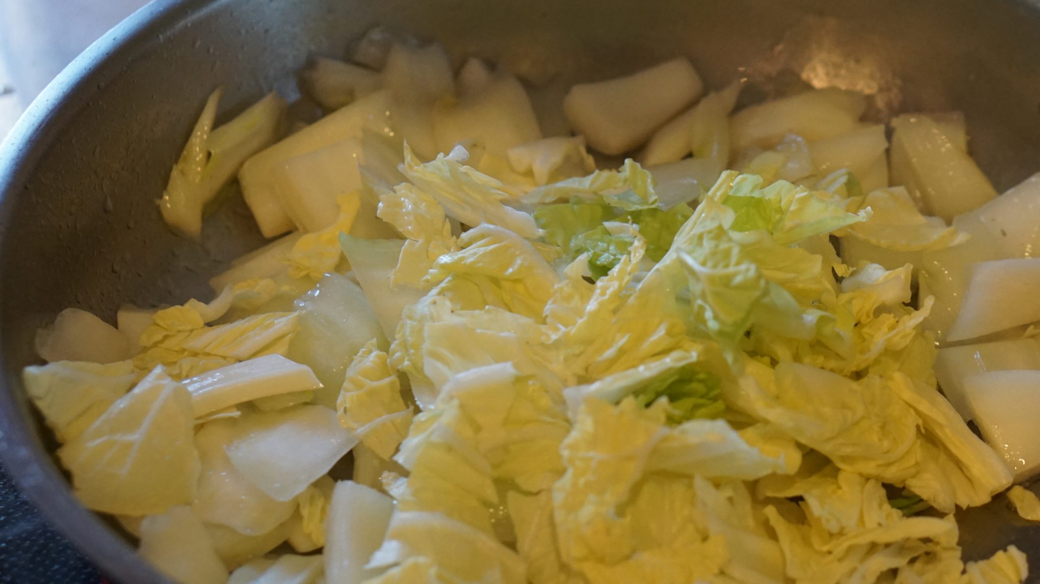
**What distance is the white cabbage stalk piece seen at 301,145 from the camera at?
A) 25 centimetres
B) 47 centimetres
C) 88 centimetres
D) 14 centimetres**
B)

